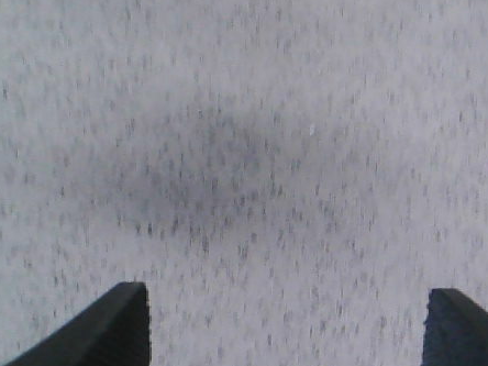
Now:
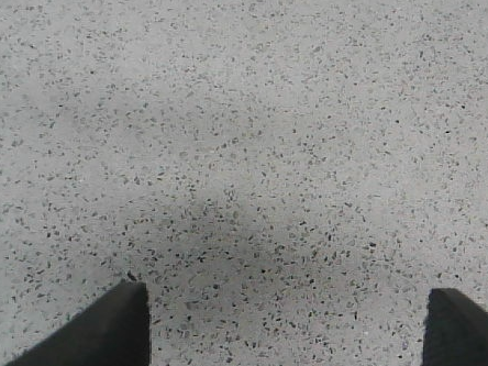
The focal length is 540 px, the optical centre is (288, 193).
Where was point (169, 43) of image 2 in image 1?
[195, 77]
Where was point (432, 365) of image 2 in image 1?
on the gripper
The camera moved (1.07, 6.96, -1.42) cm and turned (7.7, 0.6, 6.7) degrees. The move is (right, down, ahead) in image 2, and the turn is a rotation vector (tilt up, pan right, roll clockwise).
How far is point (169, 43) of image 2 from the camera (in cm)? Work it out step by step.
In image 1: (195, 77)
Lens distortion: small
Corrected for the turn = (195, 77) rotated by (-7.7, -0.6, -6.7) degrees = (182, 163)
Disparity in y = 163 − 43 = 120 px
Pixels from centre = 163 − 193 = -30 px
Depth = (focal length × move down − pixels from centre × move ahead) ÷ disparity = (540 × 6.96 − (-30) × (-1.42)) ÷ 120 = (3758.4 − 42.6) ÷ 120 = 3715.8 ÷ 120 = 31.0 cm
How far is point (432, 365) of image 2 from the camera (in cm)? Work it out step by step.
In image 1: it moves with the camera, so can't triangulate
Depth by eye ≈ 10.6 cm
